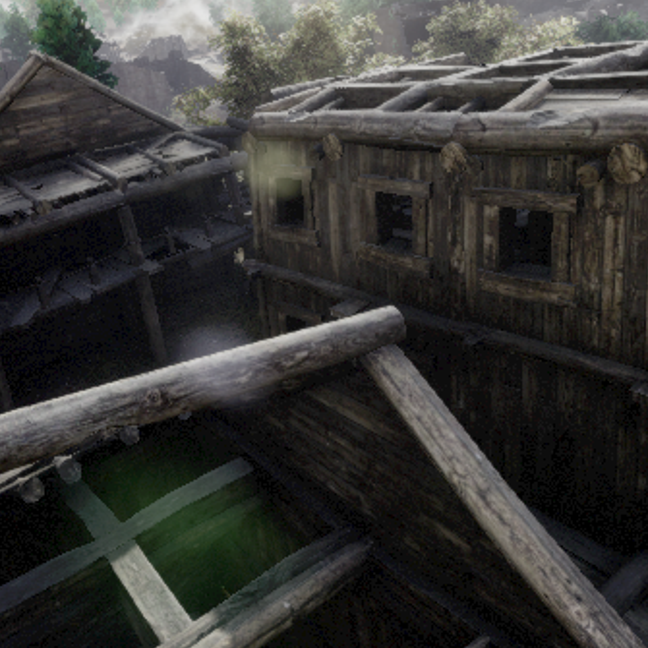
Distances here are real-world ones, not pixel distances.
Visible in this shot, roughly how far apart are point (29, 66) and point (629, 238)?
16119 millimetres

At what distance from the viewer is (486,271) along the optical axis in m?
8.66

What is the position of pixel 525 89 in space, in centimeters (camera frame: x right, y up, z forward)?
(306, 364, 959)

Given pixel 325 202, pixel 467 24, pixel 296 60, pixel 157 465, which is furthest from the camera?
pixel 467 24

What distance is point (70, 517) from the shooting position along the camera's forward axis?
361 inches

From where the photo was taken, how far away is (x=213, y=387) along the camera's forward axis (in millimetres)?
5836

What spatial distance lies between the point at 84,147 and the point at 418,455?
15.6 meters

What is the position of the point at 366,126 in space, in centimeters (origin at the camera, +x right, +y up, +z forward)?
(62, 301, 920)

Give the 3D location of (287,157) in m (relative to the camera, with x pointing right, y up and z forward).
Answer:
(-0.67, 3.00, 10.77)

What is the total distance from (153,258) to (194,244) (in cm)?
137

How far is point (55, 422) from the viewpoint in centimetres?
501

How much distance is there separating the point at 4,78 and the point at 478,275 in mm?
52606

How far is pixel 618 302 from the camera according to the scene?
7632 millimetres

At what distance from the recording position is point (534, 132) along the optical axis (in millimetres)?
7438

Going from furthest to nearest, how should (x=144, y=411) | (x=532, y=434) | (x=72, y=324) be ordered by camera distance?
(x=72, y=324), (x=532, y=434), (x=144, y=411)

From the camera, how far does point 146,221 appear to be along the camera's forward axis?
66.1ft

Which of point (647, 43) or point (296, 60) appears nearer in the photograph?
point (647, 43)

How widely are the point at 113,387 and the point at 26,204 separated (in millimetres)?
12161

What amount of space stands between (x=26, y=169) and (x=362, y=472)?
1421 centimetres

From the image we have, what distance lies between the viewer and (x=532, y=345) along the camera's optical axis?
28.1 feet

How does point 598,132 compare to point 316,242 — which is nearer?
point 598,132

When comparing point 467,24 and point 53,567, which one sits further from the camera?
point 467,24

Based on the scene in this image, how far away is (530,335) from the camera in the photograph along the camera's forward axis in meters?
8.63
